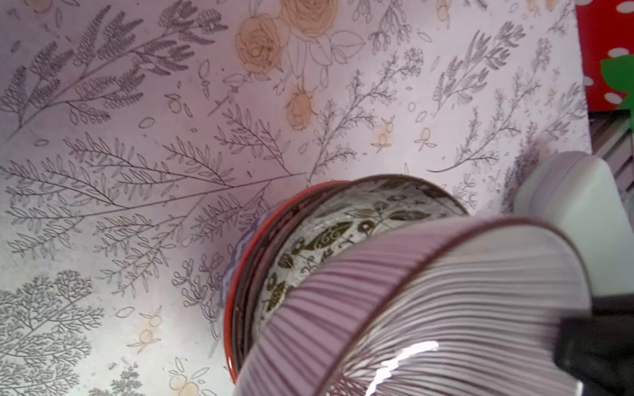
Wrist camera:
Which one's further back, the spot at (21, 227) or the spot at (422, 60)? Answer: Looks like the spot at (422, 60).
Is the spot at (123, 87) more distant from the camera than 0.07 meters? Answer: yes
Of the two, the spot at (469, 372) and the spot at (234, 315), which one is farther back? Answer: The spot at (234, 315) is the farther one.
Need depth of the spot at (241, 246) from the camera. Answer in meters. Answer: Its depth is about 0.218 meters.
